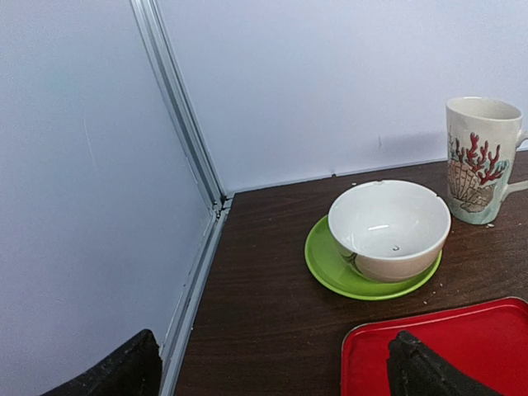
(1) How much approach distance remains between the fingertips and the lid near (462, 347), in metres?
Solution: About 0.049 metres
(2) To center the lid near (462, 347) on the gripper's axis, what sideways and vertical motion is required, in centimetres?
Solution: Right by 16.0 centimetres, down by 9.4 centimetres
